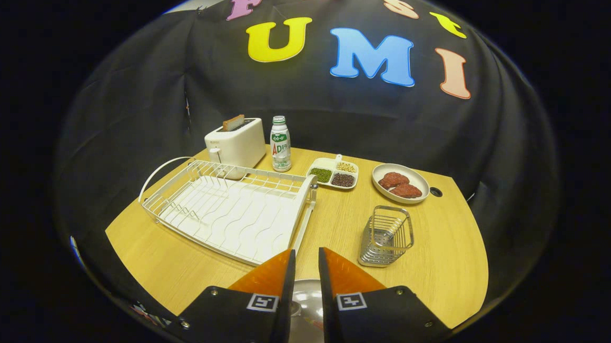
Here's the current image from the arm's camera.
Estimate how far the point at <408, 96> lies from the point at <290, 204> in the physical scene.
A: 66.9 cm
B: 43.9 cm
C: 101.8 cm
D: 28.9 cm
A
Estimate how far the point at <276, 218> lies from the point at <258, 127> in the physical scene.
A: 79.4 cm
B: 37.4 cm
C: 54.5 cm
B
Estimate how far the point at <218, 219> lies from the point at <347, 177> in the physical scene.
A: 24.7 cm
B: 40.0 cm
B
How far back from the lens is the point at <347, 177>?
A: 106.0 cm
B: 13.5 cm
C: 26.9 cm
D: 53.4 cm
D
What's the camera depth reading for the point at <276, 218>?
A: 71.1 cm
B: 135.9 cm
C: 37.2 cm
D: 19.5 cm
C
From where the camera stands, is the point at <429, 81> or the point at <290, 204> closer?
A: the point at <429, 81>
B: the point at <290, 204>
B
